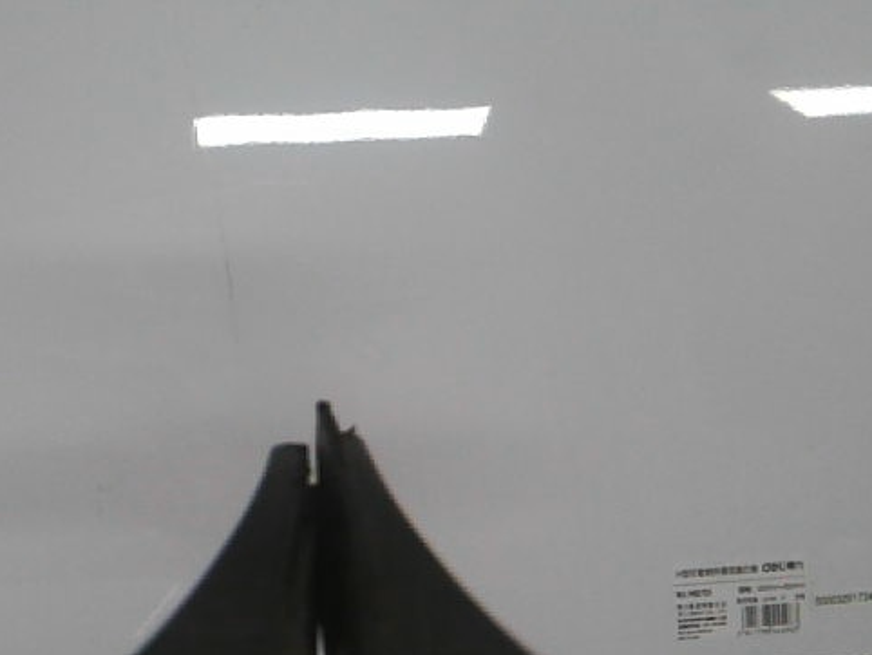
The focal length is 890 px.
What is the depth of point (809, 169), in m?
0.31
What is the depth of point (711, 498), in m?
0.32
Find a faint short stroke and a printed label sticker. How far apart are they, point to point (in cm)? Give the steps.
Faint short stroke: at (225, 268), depth ~ 30.8 cm
Printed label sticker: at (755, 599), depth ~ 32.5 cm
Difference in the image plane ~ 22.5 cm
Depth difference = 32.5 - 30.8 = 1.7 cm
Total distance = sqrt(difference in the image plane**2 + depth difference**2) = sqrt(22.5**2 + 1.7**2) = 22.6 cm
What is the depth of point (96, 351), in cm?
30.9
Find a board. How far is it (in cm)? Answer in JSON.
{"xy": [2, 303], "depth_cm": 30.7}
